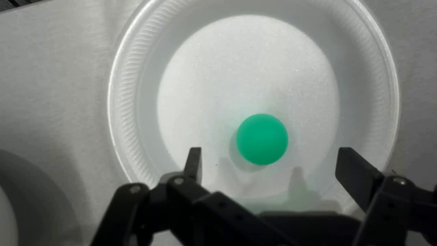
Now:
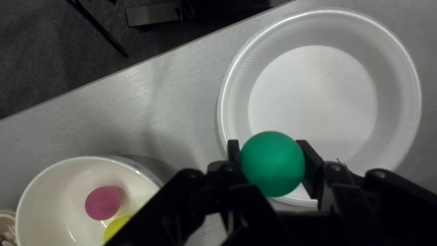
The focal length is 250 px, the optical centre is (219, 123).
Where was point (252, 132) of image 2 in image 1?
[161, 129]
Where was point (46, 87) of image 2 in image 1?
out of view
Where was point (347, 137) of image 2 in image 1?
[294, 152]
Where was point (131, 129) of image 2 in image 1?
out of view
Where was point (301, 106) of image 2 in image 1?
[233, 100]
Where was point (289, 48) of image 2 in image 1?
[221, 14]
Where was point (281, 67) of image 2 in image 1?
[209, 40]
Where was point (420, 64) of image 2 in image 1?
[399, 59]
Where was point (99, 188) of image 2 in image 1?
out of view
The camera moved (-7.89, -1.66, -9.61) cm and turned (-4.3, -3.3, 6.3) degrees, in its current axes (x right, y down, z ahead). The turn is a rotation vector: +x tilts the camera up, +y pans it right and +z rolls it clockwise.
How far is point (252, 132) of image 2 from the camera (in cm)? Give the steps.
Same point in image 1: (161, 129)
Lens distortion: small
With the camera's turn undone = (161, 129) rotated by (4.3, 3.3, -6.3) degrees = (176, 116)
Disparity in x = 176 - 252 = -76 px
Pixels from centre = 176 - 219 = -43 px
Depth = (focal length · move right - pixels from centre · move ahead) / disparity = (250 · (-7.89) - (-43) · (-9.61)) / (-76) = (-1972.5 - 413.23) / (-76) = -2385.73 / (-76) = 31.4 cm
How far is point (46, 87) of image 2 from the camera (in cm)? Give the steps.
Same point in image 1: out of view, so can't triangulate
Depth ≈ 110.6 cm
